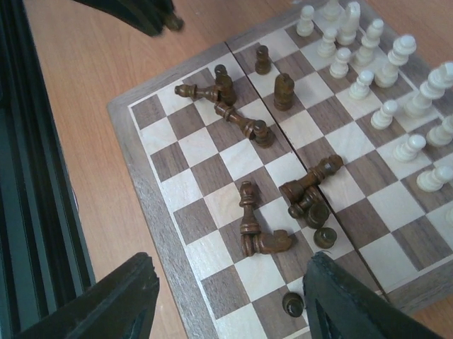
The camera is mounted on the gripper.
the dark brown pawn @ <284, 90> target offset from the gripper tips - right: 43 mm, then up: 32 mm, then forward: 162 mm
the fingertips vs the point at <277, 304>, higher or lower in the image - higher
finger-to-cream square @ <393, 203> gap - 174 mm
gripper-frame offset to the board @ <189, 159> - left: 38 mm, then down: 31 mm, then forward: 162 mm
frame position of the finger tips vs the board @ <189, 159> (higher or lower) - lower
